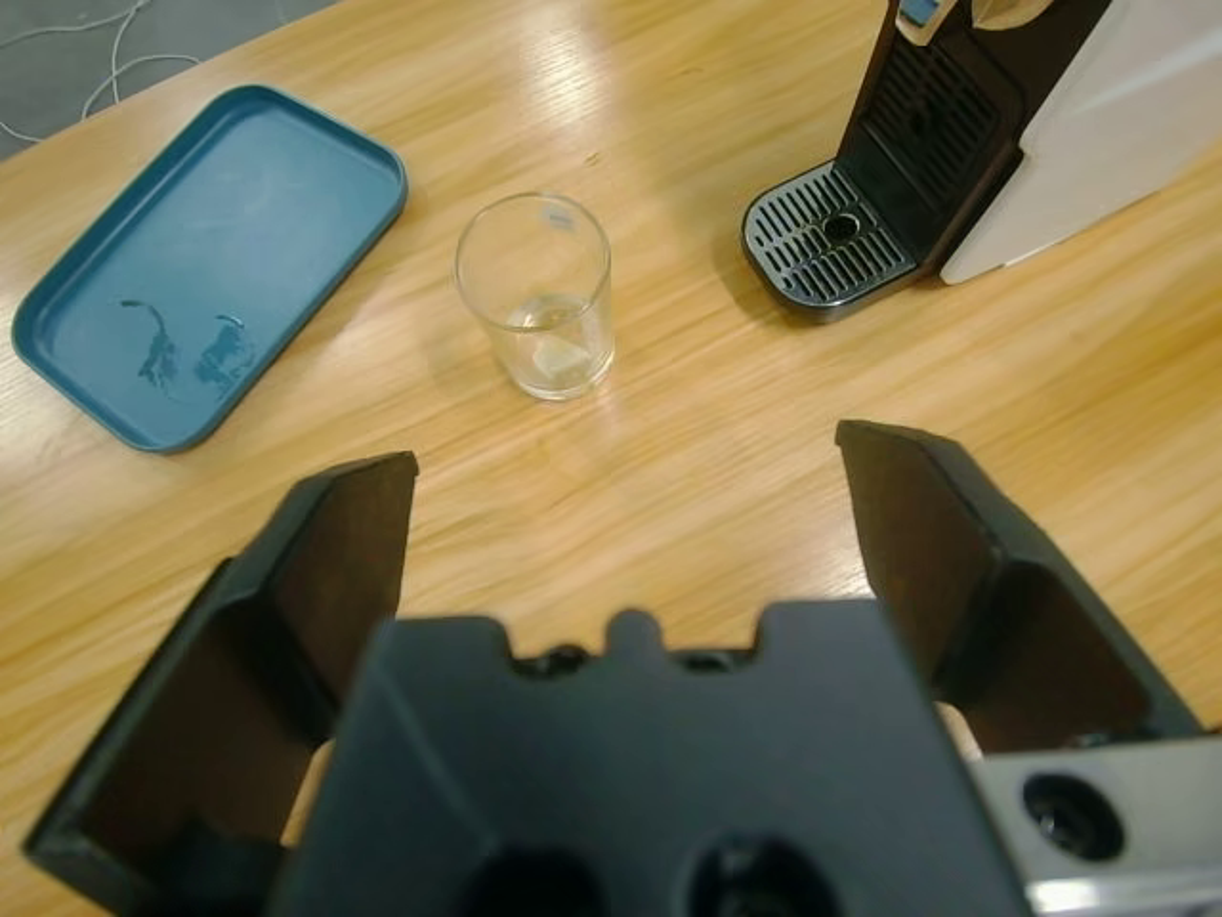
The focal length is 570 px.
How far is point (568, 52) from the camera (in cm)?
39.3
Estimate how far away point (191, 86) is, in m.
0.40
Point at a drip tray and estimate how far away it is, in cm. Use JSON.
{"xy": [816, 239], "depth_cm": 31.9}
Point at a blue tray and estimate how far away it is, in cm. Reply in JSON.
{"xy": [180, 295], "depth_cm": 35.7}
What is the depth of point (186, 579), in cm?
31.2
